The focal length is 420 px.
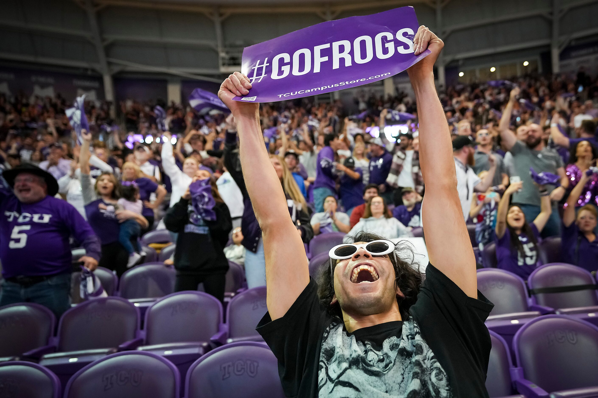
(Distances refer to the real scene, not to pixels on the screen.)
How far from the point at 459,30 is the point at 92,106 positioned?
13.3 metres

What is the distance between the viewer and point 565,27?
1452cm

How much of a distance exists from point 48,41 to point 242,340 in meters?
15.4

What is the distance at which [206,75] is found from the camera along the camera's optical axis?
16.4 m

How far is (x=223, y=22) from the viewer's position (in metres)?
16.0

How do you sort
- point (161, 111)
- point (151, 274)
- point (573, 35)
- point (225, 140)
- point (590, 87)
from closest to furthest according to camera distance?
point (225, 140) → point (151, 274) → point (161, 111) → point (590, 87) → point (573, 35)

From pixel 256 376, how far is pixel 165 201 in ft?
17.2

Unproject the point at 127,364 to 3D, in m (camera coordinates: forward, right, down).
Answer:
(2.02, -0.83, 0.80)

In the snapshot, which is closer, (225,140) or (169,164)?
(225,140)

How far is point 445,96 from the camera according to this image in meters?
14.7

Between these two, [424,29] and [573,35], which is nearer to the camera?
[424,29]

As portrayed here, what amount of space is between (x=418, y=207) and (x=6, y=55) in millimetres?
14382

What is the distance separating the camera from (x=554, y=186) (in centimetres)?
418

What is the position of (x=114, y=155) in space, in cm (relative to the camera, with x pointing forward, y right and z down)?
(762, -335, -80)

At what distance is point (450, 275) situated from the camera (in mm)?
1222

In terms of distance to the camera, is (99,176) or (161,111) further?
(161,111)

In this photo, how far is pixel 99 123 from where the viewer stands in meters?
12.9

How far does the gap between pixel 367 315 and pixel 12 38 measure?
16164 mm

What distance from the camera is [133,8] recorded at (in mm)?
15117

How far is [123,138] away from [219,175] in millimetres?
9330

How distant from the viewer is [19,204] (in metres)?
3.04

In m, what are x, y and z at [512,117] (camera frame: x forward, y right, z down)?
(9.71, 4.92, -1.89)

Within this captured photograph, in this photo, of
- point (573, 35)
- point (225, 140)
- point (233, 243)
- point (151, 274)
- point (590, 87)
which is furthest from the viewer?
point (573, 35)
